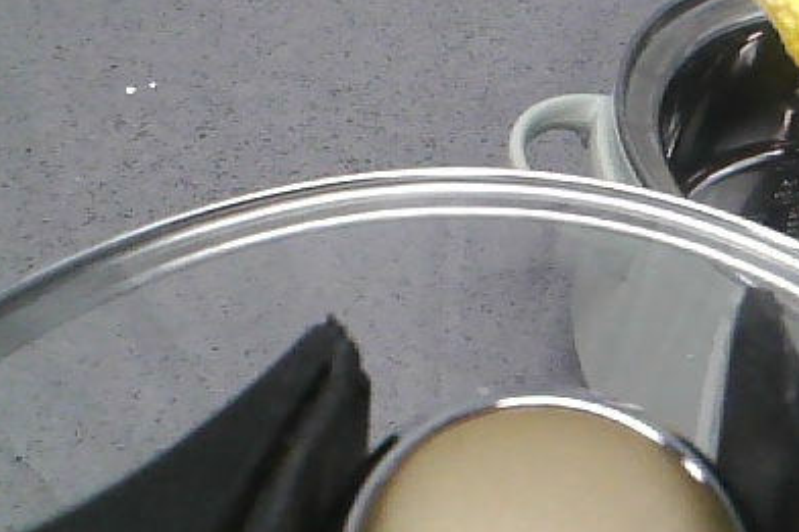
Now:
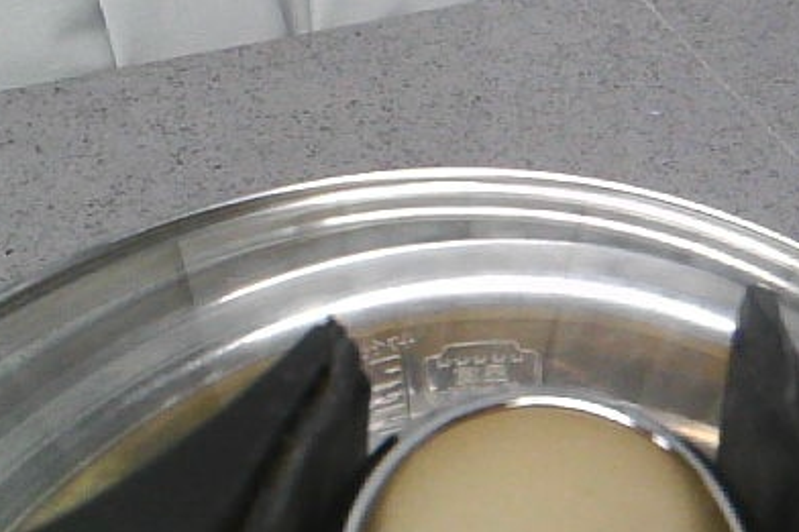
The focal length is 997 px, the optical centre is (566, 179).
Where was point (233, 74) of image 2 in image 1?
out of view
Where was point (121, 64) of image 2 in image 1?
out of view
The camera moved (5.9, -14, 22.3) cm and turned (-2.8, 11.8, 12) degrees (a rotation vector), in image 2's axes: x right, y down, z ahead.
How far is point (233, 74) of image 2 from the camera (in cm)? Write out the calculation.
In image 1: out of view, so can't triangulate
Depth by eye ≈ 48.8 cm
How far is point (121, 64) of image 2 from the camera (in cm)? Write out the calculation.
In image 1: out of view, so can't triangulate
Depth by eye ≈ 48.5 cm
